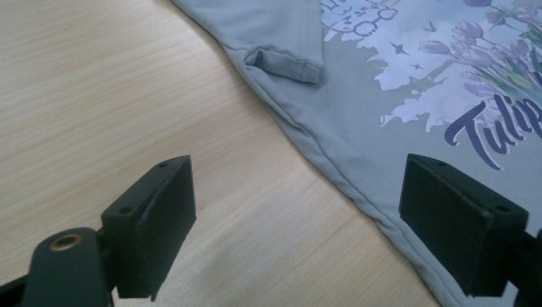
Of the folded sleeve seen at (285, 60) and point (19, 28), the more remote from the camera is point (19, 28).
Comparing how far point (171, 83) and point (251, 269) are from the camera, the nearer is point (251, 269).
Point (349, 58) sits 20 centimetres from the camera.
